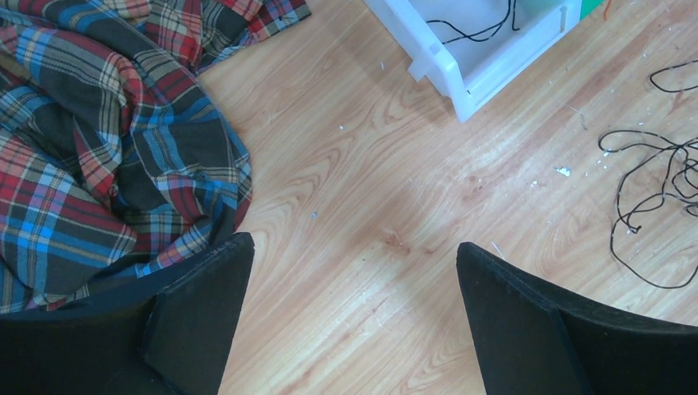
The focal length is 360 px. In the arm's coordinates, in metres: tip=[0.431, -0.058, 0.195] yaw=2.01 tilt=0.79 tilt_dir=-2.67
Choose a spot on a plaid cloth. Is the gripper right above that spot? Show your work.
Plaid cloth: at (127, 184)
Where the gripper would land: (360, 205)
Gap right in the picture ≈ -0.199 m
Gap up in the picture ≈ 0.016 m
Picture right, in the arm's axes = (cos(yaw), sin(yaw)) = (cos(2.01), sin(2.01)) = (-0.425, 0.905)
Picture up, in the arm's axes = (-sin(yaw), cos(yaw)) = (-0.905, -0.425)
Move = gap right × picture right + gap up × picture up = -0.199 × (-0.425, 0.905) + 0.016 × (-0.905, -0.425) = (0.070, -0.187) m
Goal = tip + move = (0.431, -0.058) + (0.070, -0.187) = (0.501, -0.245) m
Length of the move = √(0.070² + (-0.187)²) = 0.200 m
Lined up (within 0.02 m)? 0.200 ≥ 0.02, so no
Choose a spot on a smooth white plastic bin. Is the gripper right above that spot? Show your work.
Smooth white plastic bin: at (500, 57)
Where the gripper would land: (360, 205)
Gap right in the picture ≈ 0.104 m
Gap up in the picture ≈ 0.119 m
Picture right, in the arm's axes = (cos(yaw), sin(yaw)) = (cos(2.01), sin(2.01)) = (-0.425, 0.905)
Picture up, in the arm's axes = (-sin(yaw), cos(yaw)) = (-0.905, -0.425)
Move = gap right × picture right + gap up × picture up = 0.104 × (-0.425, 0.905) + 0.119 × (-0.905, -0.425) = (-0.152, 0.044) m
Goal = tip + move = (0.431, -0.058) + (-0.152, 0.044) = (0.279, -0.014) m
Length of the move = √((-0.152)² + 0.044²) = 0.158 m
Lined up (within 0.02 m)? 0.158 ≥ 0.02, so no
